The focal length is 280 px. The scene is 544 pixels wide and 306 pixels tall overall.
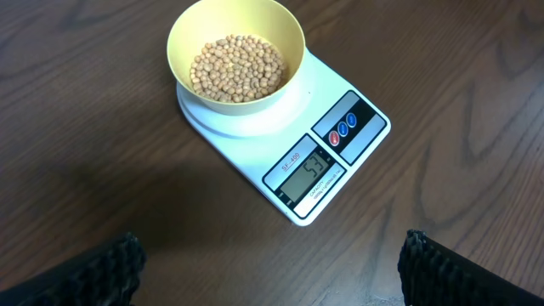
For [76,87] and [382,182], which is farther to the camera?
[76,87]

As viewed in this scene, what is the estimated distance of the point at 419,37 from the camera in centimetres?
36.3

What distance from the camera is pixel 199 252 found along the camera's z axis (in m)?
0.251

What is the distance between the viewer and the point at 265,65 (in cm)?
27.5

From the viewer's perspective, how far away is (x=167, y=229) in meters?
0.257

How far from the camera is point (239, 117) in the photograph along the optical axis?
0.848ft

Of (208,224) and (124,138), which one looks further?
(124,138)

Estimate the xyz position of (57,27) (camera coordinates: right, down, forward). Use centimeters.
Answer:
(-27.0, -15.7, 34.0)

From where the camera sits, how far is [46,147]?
0.282 m

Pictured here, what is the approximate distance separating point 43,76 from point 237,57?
231 mm

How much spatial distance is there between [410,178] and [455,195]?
0.161ft

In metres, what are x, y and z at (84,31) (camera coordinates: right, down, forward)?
(-0.236, -0.152, 0.340)

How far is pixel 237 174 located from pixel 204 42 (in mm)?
139

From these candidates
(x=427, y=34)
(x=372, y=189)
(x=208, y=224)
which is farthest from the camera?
(x=427, y=34)

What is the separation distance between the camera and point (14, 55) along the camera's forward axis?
322 mm

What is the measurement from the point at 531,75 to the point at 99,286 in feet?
1.592

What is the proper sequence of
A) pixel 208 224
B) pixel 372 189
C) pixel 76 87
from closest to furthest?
pixel 208 224 < pixel 372 189 < pixel 76 87

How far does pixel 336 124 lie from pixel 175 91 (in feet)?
0.599

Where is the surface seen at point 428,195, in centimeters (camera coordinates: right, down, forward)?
(16.0, 4.3, 28.4)

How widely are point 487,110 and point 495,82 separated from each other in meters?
0.045

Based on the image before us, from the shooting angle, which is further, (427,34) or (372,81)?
(427,34)

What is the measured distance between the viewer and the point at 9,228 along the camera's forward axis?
0.252 metres

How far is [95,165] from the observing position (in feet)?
0.906
